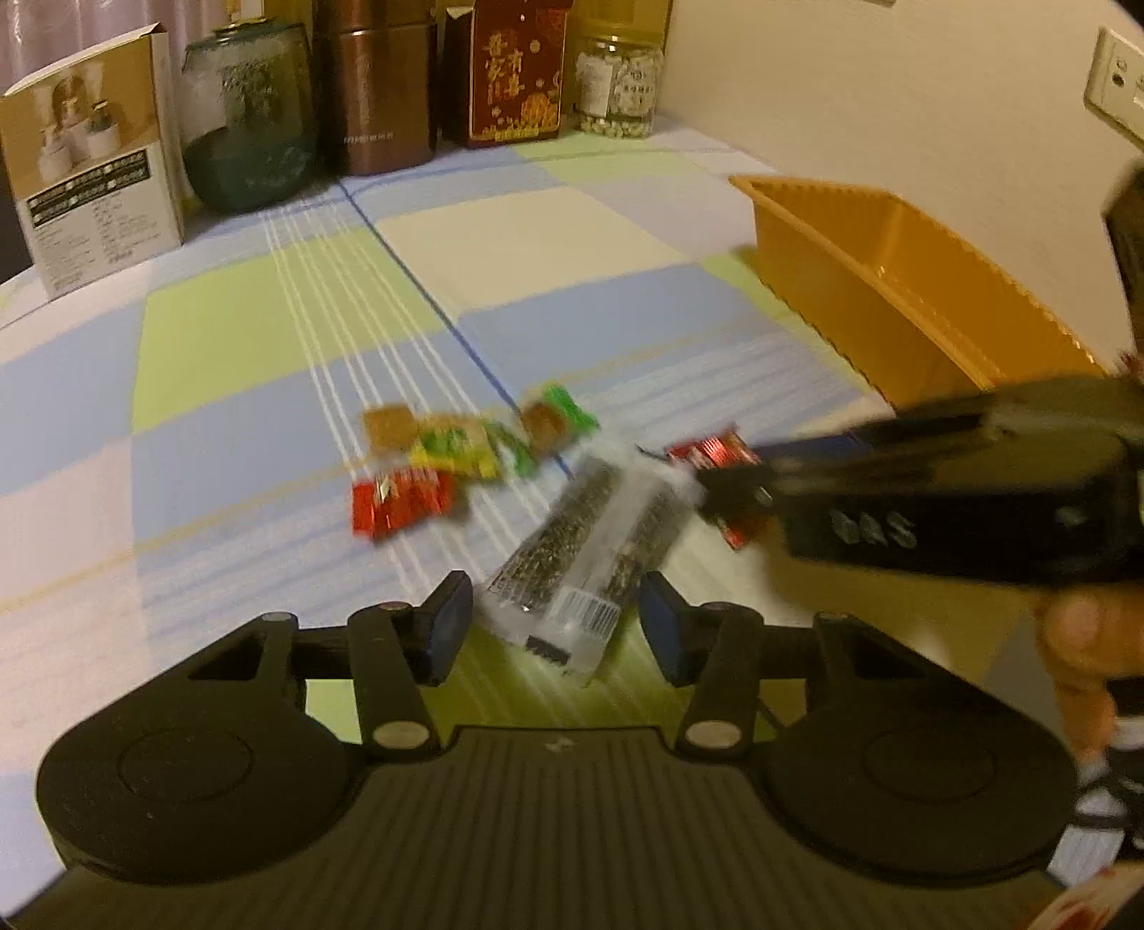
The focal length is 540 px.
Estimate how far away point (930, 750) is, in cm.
4.8
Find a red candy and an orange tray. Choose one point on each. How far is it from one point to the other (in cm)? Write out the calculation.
Red candy: at (399, 498), depth ≈ 17.8 cm
Orange tray: at (919, 321), depth ≈ 20.1 cm
Gap across the image ≈ 23.4 cm
Depth gap = 20.1 - 17.8 = 2.3 cm
Straight-line distance = √(gap across the image² + depth gap²) = √(23.4² + 2.3²) = 23.5 cm
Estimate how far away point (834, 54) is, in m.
0.388
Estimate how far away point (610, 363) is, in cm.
25.8
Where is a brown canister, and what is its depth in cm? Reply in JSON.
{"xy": [375, 49], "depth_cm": 32.7}
